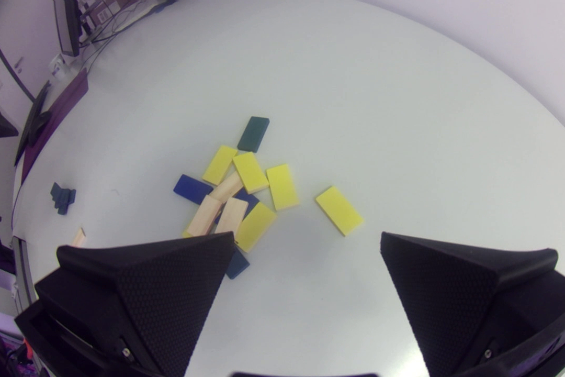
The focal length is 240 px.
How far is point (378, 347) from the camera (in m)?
0.150
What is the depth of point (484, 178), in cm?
20.8
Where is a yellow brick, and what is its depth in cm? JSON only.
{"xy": [339, 210], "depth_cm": 20.0}
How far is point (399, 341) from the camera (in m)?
0.150
